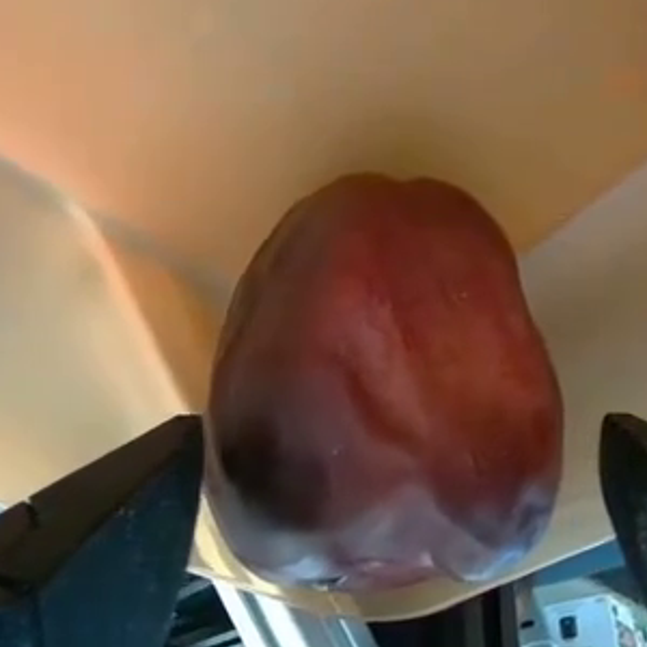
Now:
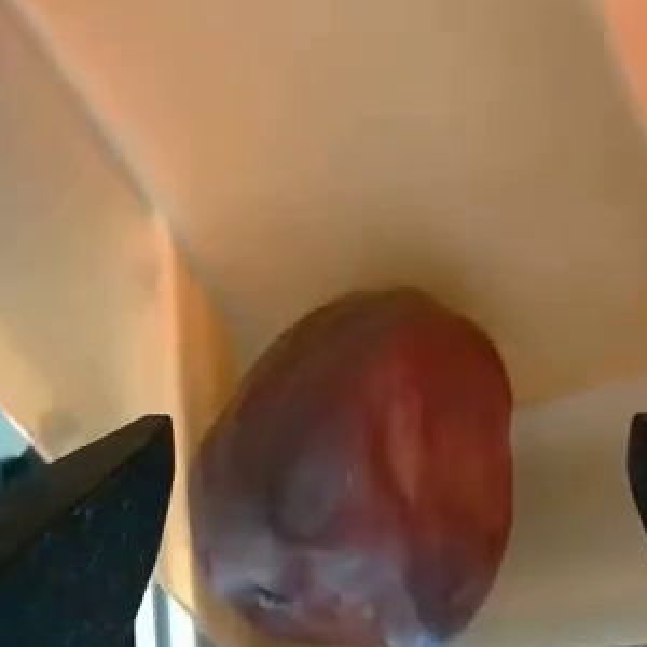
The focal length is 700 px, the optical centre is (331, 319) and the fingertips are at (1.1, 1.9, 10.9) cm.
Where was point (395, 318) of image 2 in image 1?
[336, 220]
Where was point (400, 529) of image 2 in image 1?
[419, 469]
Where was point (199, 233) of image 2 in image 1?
[122, 204]
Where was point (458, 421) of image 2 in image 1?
[444, 310]
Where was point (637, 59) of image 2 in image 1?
out of view
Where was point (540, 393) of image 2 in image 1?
[544, 225]
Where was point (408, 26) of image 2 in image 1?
out of view
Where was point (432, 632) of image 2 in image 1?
[511, 547]
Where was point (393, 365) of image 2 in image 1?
[349, 280]
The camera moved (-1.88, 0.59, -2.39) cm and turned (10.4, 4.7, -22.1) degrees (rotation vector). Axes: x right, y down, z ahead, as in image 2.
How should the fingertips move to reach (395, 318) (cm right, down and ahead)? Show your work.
Match in image 1: (336, 220)
Lens distortion: small
With the camera's turn undone = (336, 220) rotated by (-10.4, -4.7, 22.1) degrees = (292, 343)
Parallax in x = 292 − 395 = -103 px
Pixels from centre = 292 − 331 = -39 px
Depth = (focal length × move right − pixels from centre × move ahead) ÷ parallax = (700 × (-1.88) − (-39) × (-2.39)) ÷ (-103) = (-1316 − 93.21) ÷ (-103) = -1409.21 ÷ (-103) = 13.7 cm
Right of the camera = (x − centre x) × depth ÷ focal length = (395 − 331) × 13.7 ÷ 700 = 1.3 cm
Down from the camera = (y − centre y) × depth ÷ focal length = (318 − 319) × 13.7 ÷ 700 = 0.0 cm
Offset = (right, down, depth) − fingertips = (1.3, 0.0, 13.7) − (1.1, 1.9, 10.9) = (0.2, -1.9, 2.8) cm
Would closing now pinch that exact spot? no
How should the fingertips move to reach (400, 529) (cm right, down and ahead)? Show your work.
Match in image 1: (419, 469)
Lens distortion: small
With the camera's turn undone = (419, 469) rotated by (-10.4, -4.7, 22.1) degrees = (274, 618)
Parallax in x = 274 − 400 = -126 px
Pixels from centre = 274 − 331 = -57 px
Depth = (focal length × move right − pixels from centre × move ahead) ÷ parallax = (700 × (-1.88) − (-57) × (-2.39)) ÷ (-126) = (-1316 − 136.23) ÷ (-126) = -1452.23 ÷ (-126) = 11.5 cm
Right of the camera = (x − centre x) × depth ÷ focal length = (400 − 331) × 11.5 ÷ 700 = 1.1 cm
Down from the camera = (y − centre y) × depth ÷ focal length = (529 − 319) × 11.5 ÷ 700 = 3.5 cm
Offset = (right, down, depth) − fingertips = (1.1, 3.5, 11.5) − (1.1, 1.9, 10.9) = (0.0, 1.6, 0.6) cm
Would closing now pinch that exact spot? maybe
